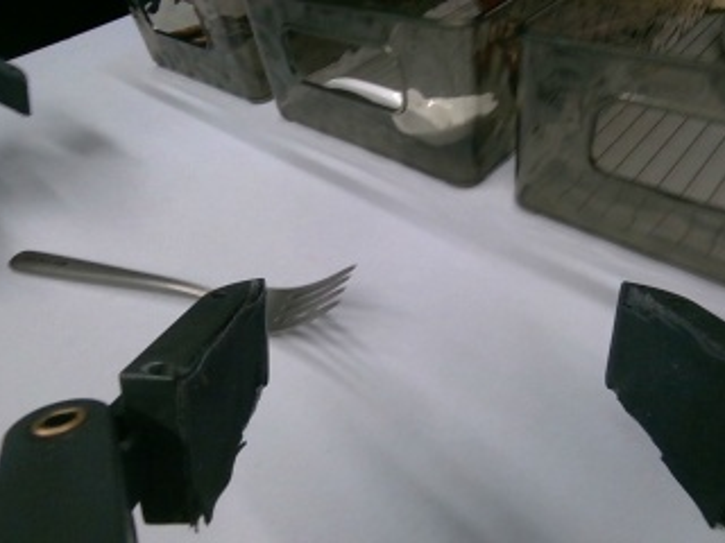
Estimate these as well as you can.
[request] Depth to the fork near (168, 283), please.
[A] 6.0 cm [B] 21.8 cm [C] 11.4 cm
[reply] B
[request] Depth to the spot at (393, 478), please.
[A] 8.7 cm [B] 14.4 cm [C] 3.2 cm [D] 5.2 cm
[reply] B
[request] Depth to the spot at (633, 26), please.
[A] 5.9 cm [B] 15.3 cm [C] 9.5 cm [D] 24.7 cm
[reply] D
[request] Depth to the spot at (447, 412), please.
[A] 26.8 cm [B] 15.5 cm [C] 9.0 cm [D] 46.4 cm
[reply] B
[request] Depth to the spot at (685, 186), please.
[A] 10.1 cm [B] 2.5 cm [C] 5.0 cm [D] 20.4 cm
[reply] D
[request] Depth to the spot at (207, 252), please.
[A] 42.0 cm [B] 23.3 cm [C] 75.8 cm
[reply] B
